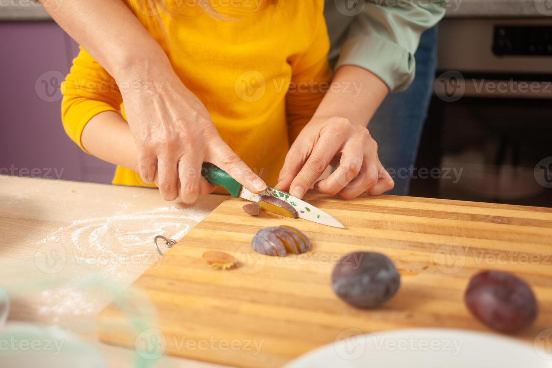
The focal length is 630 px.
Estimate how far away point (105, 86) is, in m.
0.753
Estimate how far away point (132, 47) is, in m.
0.639
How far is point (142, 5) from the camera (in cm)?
70.0
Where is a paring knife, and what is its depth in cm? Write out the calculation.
Position in the image: (270, 191)
Opposite edges: (201, 171), (344, 226)
Span in pixels = √((344 − 201)² + (226 − 171)²) = 153 px
True span ≈ 16.0 cm
Distance = focal length × true span ÷ span in pixels = 630 × 16.0 ÷ 153 = 65.9 cm
